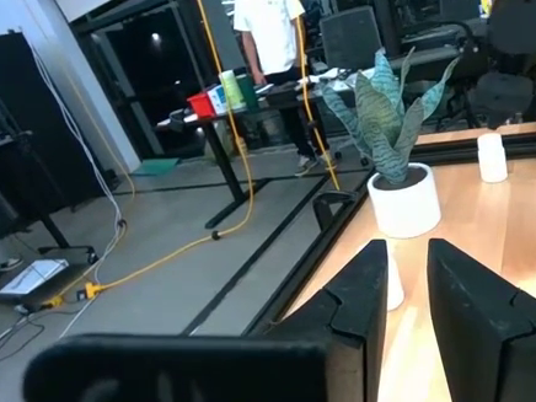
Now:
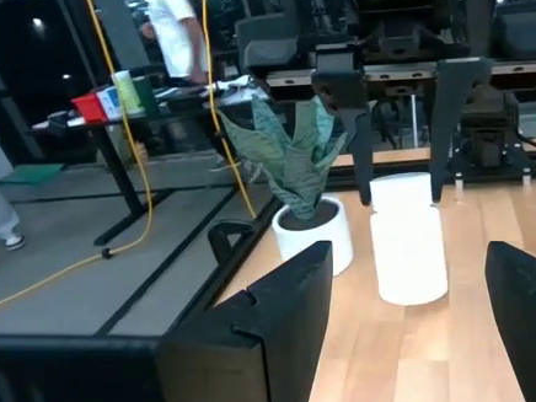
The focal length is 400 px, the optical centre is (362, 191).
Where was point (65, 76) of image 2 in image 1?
[177, 82]
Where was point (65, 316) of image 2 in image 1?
[184, 288]
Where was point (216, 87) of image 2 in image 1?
[309, 81]
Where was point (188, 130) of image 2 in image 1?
[278, 127]
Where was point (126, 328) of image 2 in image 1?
[232, 302]
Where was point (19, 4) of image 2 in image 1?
[144, 21]
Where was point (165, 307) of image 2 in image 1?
[265, 284]
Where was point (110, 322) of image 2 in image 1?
[219, 295]
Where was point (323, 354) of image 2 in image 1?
[422, 304]
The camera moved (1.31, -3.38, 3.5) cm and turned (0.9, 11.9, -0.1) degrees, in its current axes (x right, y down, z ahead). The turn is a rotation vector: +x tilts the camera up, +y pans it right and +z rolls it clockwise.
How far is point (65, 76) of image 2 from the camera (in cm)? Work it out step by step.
In image 1: (177, 82)
Lens distortion: small
Corrected for the turn = (177, 82) rotated by (-0.9, -11.9, 0.1) degrees = (65, 74)
Shift in y = 74 − 76 = -2 px, too small to triangulate
Depth ≈ 329.9 cm
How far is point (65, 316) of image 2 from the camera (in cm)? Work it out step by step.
In image 1: (184, 288)
Lens distortion: small
Corrected for the turn = (184, 288) rotated by (-0.9, -11.9, 0.1) degrees = (71, 307)
Shift in y = 307 − 316 = -9 px, too small to triangulate
Depth ≈ 181.1 cm
